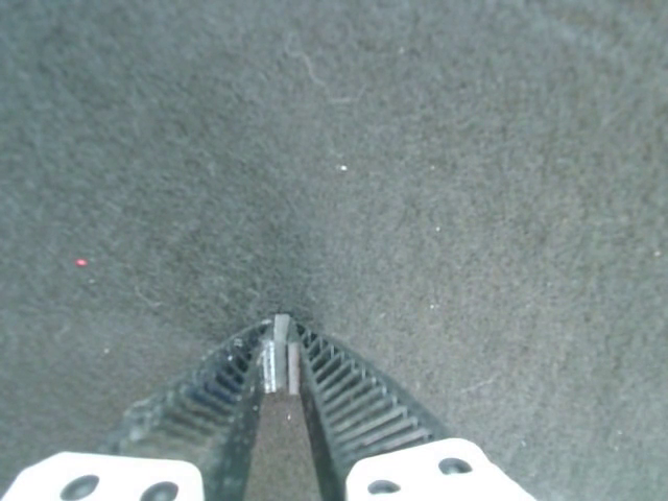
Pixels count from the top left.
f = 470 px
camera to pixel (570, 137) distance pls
14 cm
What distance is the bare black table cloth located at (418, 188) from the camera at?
14 cm
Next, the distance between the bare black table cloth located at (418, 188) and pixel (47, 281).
11 cm
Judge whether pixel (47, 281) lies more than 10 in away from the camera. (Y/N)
N
